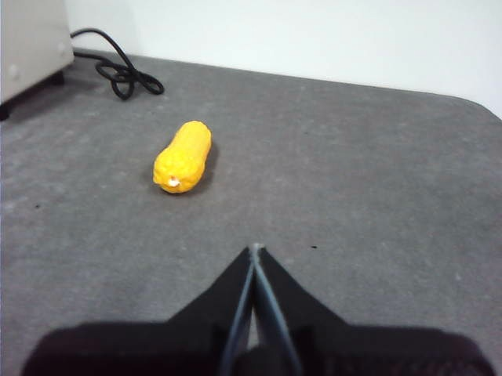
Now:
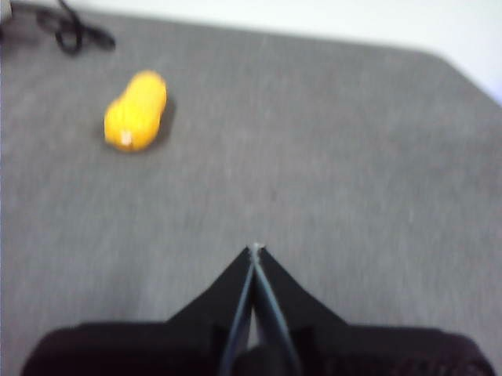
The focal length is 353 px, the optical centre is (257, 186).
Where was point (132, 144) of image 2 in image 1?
[178, 187]
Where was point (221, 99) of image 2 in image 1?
[261, 143]
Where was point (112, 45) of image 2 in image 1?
[161, 89]
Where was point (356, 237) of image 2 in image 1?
[399, 293]
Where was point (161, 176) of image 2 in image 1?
[204, 219]
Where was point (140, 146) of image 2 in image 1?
[185, 189]
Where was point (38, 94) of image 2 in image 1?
[92, 136]
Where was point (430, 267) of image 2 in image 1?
[478, 330]
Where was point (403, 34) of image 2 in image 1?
[441, 81]
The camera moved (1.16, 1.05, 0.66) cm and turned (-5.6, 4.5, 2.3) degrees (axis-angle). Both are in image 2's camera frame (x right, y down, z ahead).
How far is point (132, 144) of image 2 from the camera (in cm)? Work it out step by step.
Same point in image 1: (178, 187)
Lens distortion: small
With the camera's turn undone = (178, 187) rotated by (5.6, -4.5, -2.3) degrees = (147, 156)
Disparity in x = 147 - 132 = 15 px
Pixels from centre = 147 - 257 = -110 px
Depth = (focal length * move right - pixels from centre * move ahead) / disparity = (353 * 1.16 - (-110) * 0.66) / 15 = (409.48 - (-72.6)) / 15 = 482.08 / 15 = 32.1 cm
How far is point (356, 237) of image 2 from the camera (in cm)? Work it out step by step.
Same point in image 1: (399, 293)
Lens distortion: small
With the camera's turn undone = (399, 293) rotated by (5.6, -4.5, -2.3) degrees = (368, 249)
Disparity in x = 368 - 356 = 12 px
Pixels from centre = 368 - 257 = 111 px
Depth = (focal length * move right - pixels from centre * move ahead) / disparity = (353 * 1.16 - 111 * 0.66) / 12 = (409.48 - 73.26) / 12 = 336.22 / 12 = 28.0 cm
